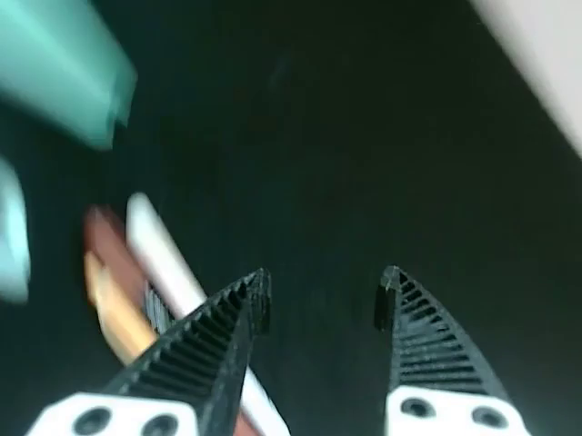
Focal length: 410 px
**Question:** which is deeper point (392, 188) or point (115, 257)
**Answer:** Point (392, 188)

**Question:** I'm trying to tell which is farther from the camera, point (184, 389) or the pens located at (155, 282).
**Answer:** The pens located at (155, 282)

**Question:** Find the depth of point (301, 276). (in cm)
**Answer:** 25.5 cm

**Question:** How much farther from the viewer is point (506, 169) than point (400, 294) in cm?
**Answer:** 22.4 cm

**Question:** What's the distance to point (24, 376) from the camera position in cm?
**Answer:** 19.7 cm

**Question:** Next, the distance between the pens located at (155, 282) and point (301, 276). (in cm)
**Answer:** 8.6 cm

